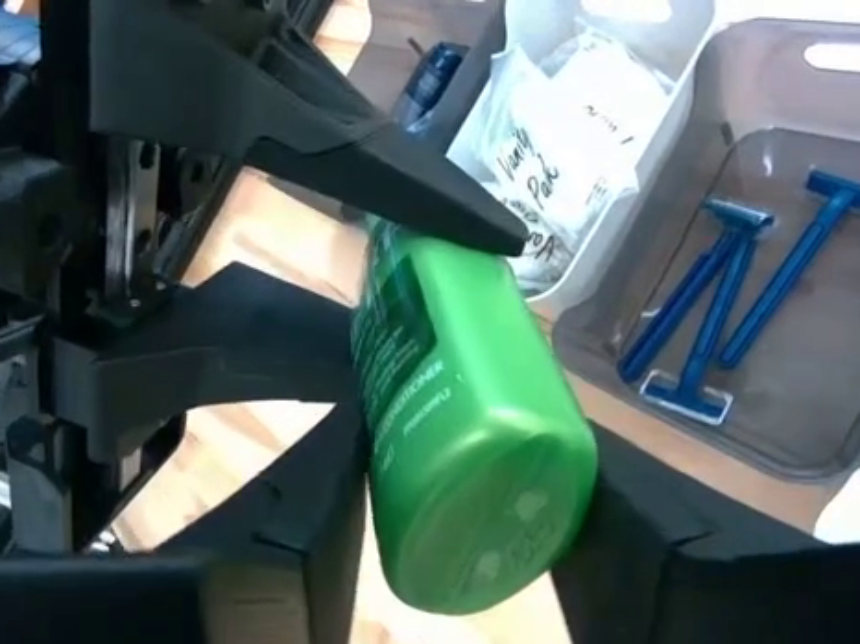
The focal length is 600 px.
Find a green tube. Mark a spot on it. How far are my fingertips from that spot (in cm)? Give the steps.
Where the fingertips would meet: pixel (460, 433), depth ≈ 10.9 cm
Green tube: pixel (484, 458), depth ≈ 7.4 cm
Ahead = object depth − fingertip depth = 7.4 − 10.9 = -3.5 cm
Right of the fingertips ≈ -0.1 cm
Down from the fingertips ≈ -0.3 cm
Straight-line distance = √(ahead² + right² + down²) = √((-3.5)² + (-0.1)² + (-0.3)²) = 3.5 cm
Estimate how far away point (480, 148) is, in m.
0.40
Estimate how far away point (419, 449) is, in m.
0.08
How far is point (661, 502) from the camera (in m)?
0.07
